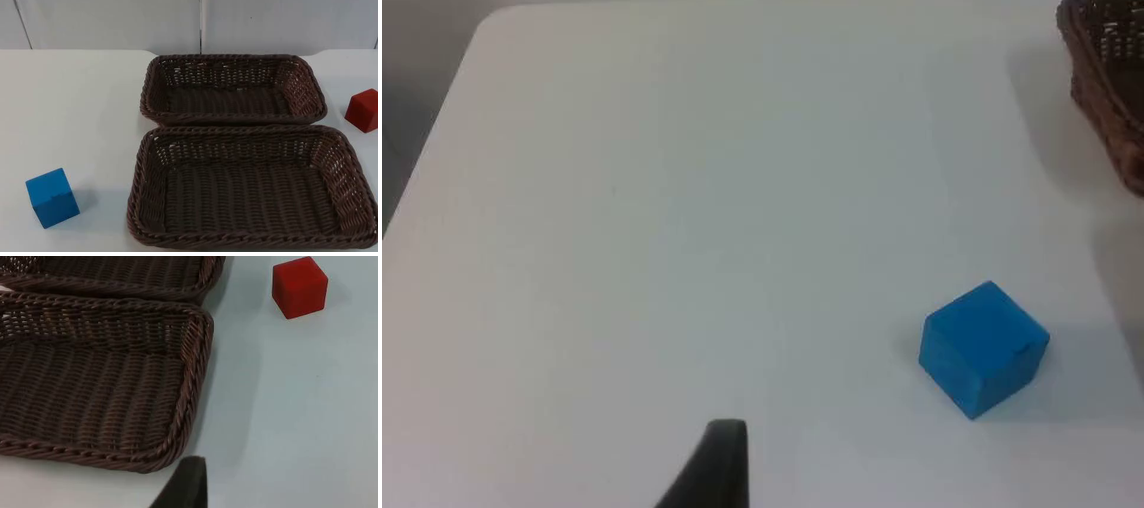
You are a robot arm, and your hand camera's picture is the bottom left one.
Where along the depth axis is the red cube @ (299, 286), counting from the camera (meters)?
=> roughly 0.510 meters
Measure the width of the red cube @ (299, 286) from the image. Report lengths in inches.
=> roughly 2.9 inches
